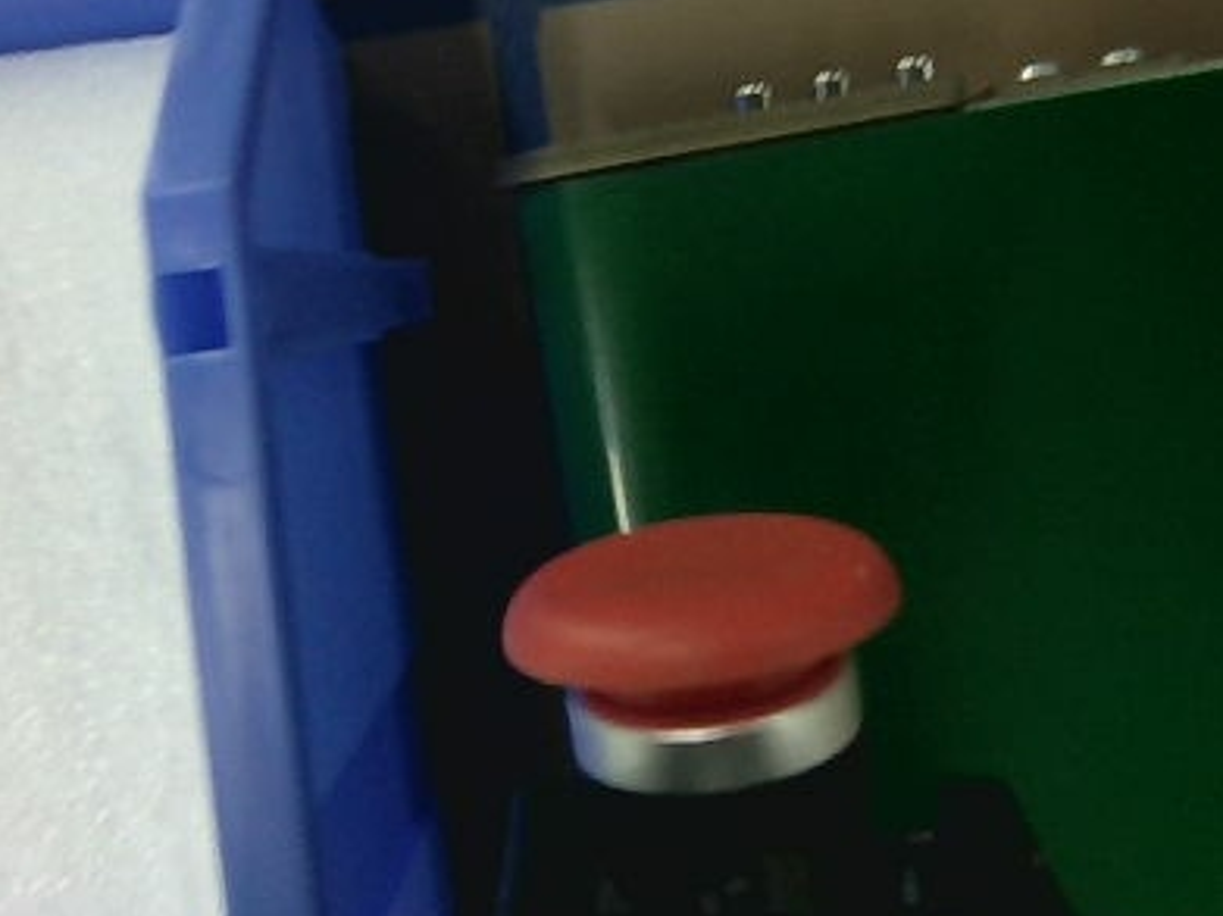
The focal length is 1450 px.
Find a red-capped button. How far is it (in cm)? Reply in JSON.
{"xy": [683, 620], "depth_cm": 13.4}
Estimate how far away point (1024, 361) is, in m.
0.234
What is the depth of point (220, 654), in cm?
18.9
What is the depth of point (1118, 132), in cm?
23.3
